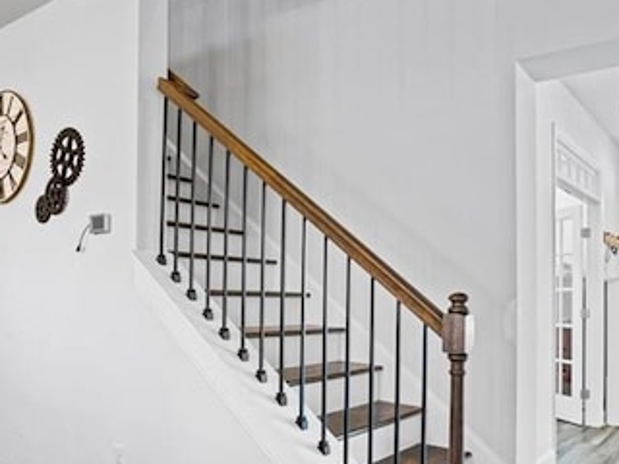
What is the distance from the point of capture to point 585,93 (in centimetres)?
478

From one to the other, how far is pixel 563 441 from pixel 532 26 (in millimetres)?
3280

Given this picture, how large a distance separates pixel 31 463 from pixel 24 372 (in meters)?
0.50

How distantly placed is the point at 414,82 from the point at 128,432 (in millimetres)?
2259

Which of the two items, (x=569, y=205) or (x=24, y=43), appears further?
(x=569, y=205)

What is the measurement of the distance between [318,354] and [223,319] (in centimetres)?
82

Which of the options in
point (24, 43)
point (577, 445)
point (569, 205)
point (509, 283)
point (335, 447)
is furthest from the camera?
point (569, 205)

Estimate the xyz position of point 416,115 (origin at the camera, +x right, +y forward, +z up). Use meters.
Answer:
(0.56, 3.41, 0.60)

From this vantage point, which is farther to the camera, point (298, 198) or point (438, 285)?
point (438, 285)

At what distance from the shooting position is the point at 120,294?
301 cm

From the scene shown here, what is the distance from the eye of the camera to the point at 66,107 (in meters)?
3.43

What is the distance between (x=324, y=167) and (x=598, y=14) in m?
1.59

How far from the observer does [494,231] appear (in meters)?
3.10

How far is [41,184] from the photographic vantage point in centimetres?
356

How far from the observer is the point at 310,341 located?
11.1 ft

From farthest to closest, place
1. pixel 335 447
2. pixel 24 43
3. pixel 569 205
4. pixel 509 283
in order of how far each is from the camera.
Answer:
pixel 569 205, pixel 24 43, pixel 509 283, pixel 335 447

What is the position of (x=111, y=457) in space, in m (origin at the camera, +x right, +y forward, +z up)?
(-0.94, 3.01, -1.08)

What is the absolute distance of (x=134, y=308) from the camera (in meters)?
2.94

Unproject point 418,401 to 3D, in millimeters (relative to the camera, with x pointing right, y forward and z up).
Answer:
(581, 3346, -900)

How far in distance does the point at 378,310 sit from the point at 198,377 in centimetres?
121

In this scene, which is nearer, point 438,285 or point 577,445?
point 438,285

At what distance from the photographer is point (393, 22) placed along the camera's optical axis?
140 inches

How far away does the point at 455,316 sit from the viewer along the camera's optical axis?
2.03m
